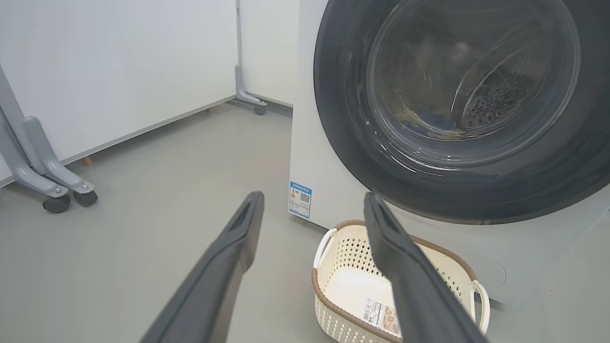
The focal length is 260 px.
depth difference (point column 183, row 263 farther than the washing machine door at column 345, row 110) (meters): 0.140
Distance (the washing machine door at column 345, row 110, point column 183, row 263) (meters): 0.519
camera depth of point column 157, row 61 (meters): 0.991
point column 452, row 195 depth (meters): 0.452
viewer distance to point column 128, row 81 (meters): 0.927
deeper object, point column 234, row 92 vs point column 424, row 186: point column 234, row 92
